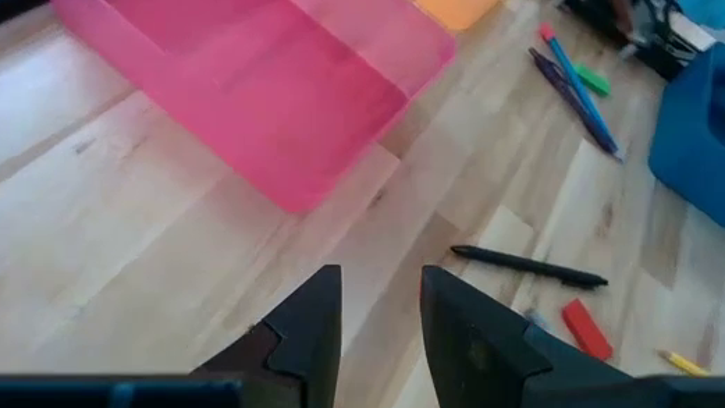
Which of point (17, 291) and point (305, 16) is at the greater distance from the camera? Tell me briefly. Point (305, 16) is farther.
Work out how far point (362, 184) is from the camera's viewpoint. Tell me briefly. Around 13.4 inches.
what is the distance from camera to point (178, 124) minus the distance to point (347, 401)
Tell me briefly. Point (178, 124) is 1.8 inches farther back.
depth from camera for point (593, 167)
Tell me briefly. Depth: 17.5 inches.
